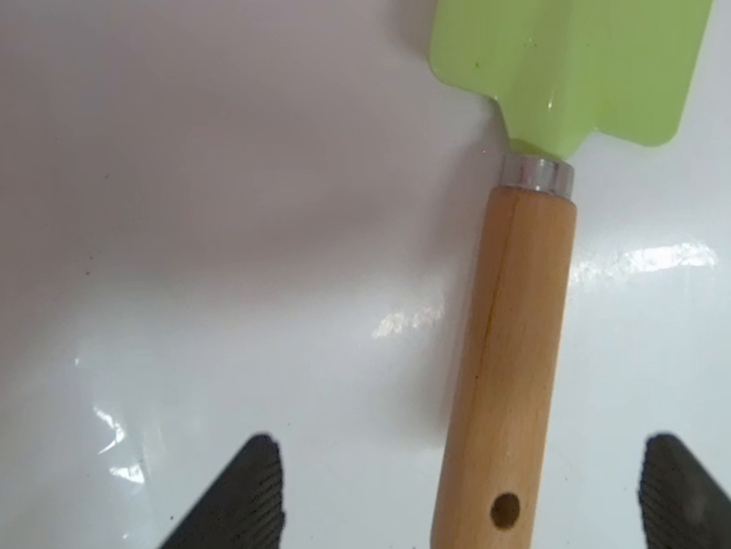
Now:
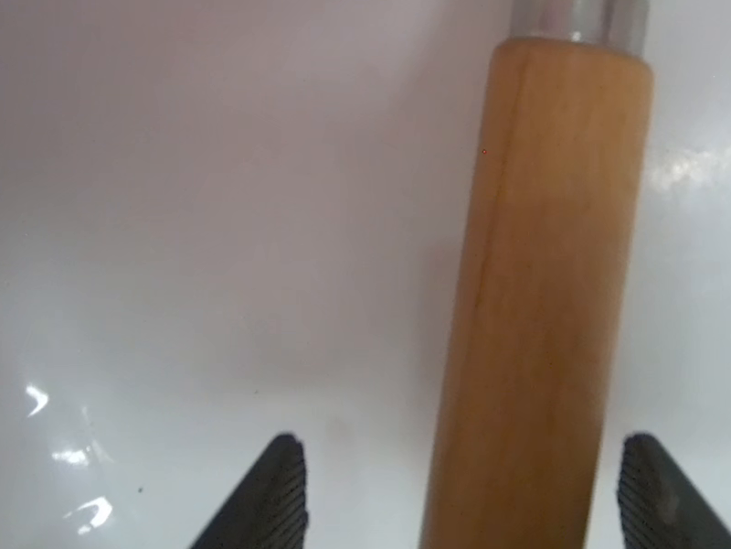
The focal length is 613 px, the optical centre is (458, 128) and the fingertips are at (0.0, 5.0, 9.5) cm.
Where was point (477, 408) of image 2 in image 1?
[484, 395]
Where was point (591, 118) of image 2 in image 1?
[549, 233]
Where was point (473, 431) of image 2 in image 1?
[482, 408]
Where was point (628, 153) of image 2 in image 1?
[566, 254]
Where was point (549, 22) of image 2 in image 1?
[523, 179]
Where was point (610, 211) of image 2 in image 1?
[558, 286]
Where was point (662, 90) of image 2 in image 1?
[579, 221]
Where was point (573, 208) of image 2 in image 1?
[540, 281]
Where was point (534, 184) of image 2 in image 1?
[519, 266]
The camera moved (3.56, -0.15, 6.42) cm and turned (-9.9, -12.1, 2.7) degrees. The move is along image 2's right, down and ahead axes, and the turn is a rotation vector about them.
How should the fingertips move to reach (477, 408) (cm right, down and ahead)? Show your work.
In image 1: (484, 395)
Lens distortion: small
Corrected for the turn = (484, 395) rotated by (9.9, 12.1, -2.7) degrees = (622, 278)
Disparity in x = 622 - 477 = 145 px
Pixels from centre = 622 - 458 = 164 px
Depth = (focal length * move right - pixels from centre * move ahead) / disparity = (613 * 3.56 - 164 * 6.42) / 145 = (2182.28 - 1052.88) / 145 = 1129.4 / 145 = 7.8 cm
Right of the camera ≈ 0.2 cm
Down from the camera ≈ 3.3 cm
From the fingertips = (right, down, depth) - fingertips = (0.2, 3.3, 7.8) - (0.0, 5.0, 9.5) = (0.2, -1.7, -1.7) cm
Between the fingers? no
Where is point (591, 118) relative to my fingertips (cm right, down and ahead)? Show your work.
In image 1: (549, 233)
Lens distortion: small
Corrected for the turn = (549, 233) rotated by (9.9, 12.1, -2.7) degrees = (688, 121)
Disparity in x = 688 - 591 = 97 px
Pixels from centre = 688 - 458 = 230 px
Depth = (focal length * move right - pixels from centre * move ahead) / disparity = (613 * 3.56 - 230 * 6.42) / 97 = (2182.28 - 1476.6) / 97 = 705.68 / 97 = 7.3 cm
Right of the camera = (x - centre x) * depth / focal length = (591 - 458) * 7.3 / 613 = 1.6 cm
Down from the camera = (y - centre y) * depth / focal length = (118 - 128) * 7.3 / 613 = -0.1 cm
From the fingertips = (right, down, depth) - fingertips = (1.6, -0.1, 7.3) - (0.0, 5.0, 9.5) = (1.6, -5.1, -2.2) cm
Between the fingers? no
